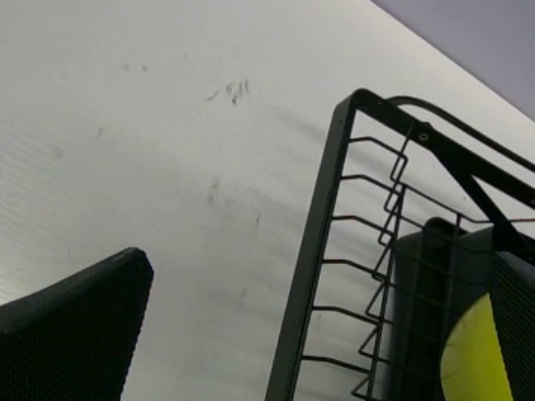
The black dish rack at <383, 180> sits 373 mm from the gripper's fingertips.
